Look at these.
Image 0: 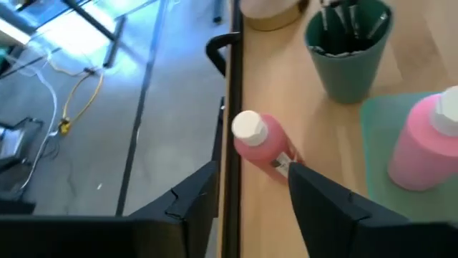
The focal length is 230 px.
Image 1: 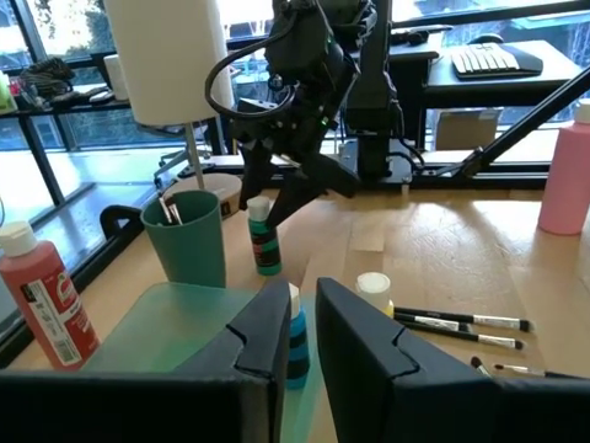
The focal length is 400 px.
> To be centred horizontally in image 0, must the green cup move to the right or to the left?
Left.
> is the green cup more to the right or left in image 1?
Left.
